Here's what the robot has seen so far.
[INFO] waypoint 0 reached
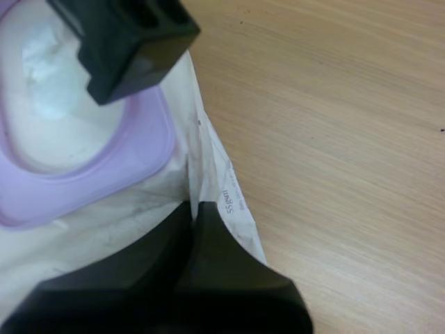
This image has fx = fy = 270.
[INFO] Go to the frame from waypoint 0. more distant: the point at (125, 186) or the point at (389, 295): The point at (125, 186).
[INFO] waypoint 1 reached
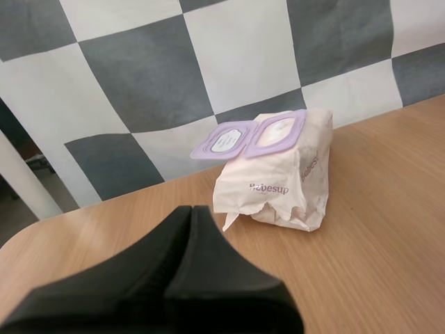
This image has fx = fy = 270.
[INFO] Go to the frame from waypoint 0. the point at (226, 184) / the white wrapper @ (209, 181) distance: 1.1 centimeters.
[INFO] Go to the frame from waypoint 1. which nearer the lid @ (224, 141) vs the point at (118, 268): The point at (118, 268).
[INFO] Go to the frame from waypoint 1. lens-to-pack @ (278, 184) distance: 29.6 centimeters.
